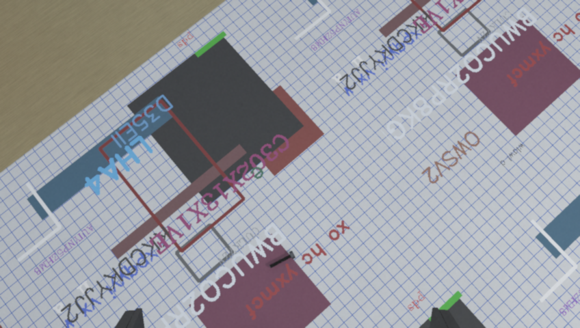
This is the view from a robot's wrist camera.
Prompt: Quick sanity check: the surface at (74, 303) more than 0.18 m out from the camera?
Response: Yes

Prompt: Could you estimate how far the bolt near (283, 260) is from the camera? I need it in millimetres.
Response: It's 401 mm away.

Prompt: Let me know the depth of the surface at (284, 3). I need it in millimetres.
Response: Depth: 456 mm.

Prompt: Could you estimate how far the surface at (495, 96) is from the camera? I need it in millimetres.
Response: Roughly 435 mm from the viewpoint.

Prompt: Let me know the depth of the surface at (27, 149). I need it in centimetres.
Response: That's 138.0 cm.

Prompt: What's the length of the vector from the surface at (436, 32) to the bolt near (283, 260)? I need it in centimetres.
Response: Around 26.9 cm.

